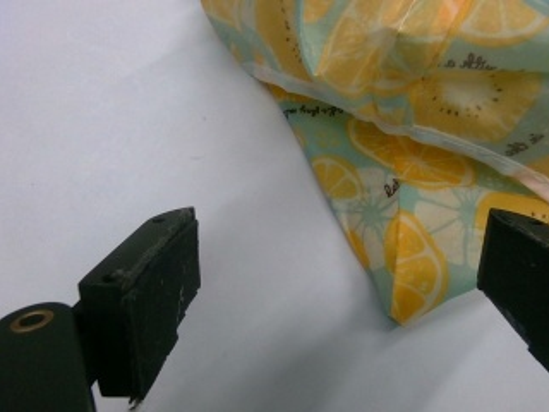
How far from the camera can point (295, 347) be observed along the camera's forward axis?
0.132 metres

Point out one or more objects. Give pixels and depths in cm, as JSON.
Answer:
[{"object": "lemon-print cloth bag", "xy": [424, 258], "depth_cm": 12.6}]

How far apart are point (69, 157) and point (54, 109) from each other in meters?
0.032

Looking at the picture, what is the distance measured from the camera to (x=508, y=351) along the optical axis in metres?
0.126

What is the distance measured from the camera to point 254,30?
0.156 metres

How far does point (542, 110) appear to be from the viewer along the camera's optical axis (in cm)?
11.1

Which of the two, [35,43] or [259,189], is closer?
[259,189]

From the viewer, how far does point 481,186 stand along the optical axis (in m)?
0.143

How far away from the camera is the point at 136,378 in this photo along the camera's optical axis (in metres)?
0.070

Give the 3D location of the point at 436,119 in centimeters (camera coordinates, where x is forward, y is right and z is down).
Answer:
(12.7, 5.8, -3.1)

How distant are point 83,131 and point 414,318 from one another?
16.6cm

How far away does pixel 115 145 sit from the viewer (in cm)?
17.7

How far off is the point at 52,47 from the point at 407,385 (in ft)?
0.776

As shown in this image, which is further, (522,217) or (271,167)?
(271,167)

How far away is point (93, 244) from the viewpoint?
0.155m

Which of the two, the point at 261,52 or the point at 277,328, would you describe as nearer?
the point at 277,328

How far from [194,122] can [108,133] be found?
0.040 metres

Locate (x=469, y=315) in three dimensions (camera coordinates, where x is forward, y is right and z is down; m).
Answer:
(0.133, 0.073, 0.041)
